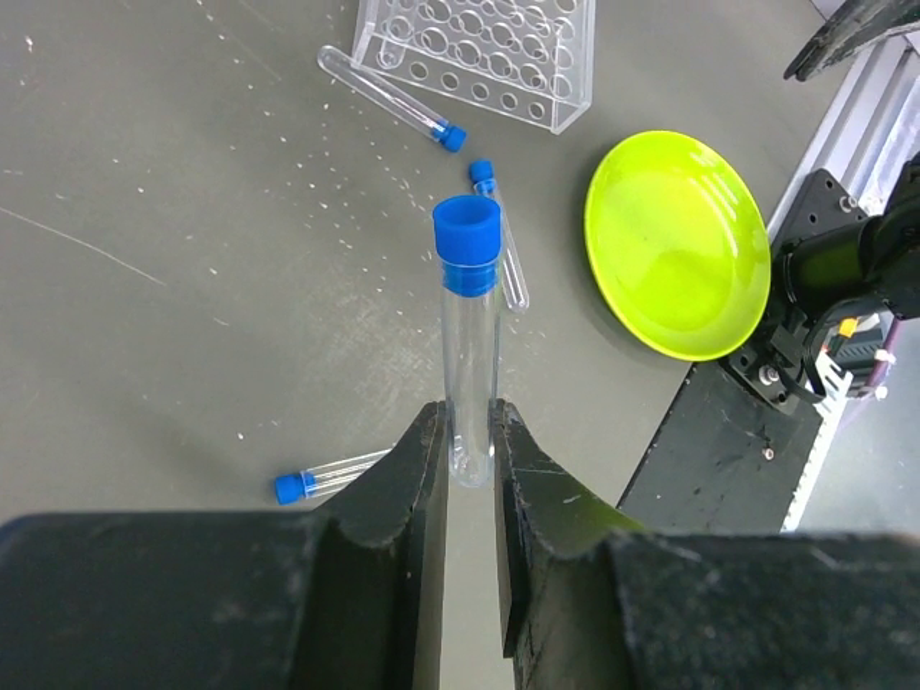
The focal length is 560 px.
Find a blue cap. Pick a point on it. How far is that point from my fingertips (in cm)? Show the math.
Where the fingertips would meet: pixel (470, 418), depth ≈ 14.9 cm
Blue cap: pixel (467, 222), depth ≈ 10.0 cm
Ahead = object depth - fingertip depth = 10.0 - 14.9 = -4.9 cm
Right of the fingertips ≈ -0.1 cm
Down from the fingertips ≈ -4.1 cm
Straight-line distance = √(ahead² + right² + down²) = √((-4.9)² + (-0.1)² + (-4.1)²) = 6.4 cm
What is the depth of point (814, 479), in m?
0.396
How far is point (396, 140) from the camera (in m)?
0.310
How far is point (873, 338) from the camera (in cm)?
44.0
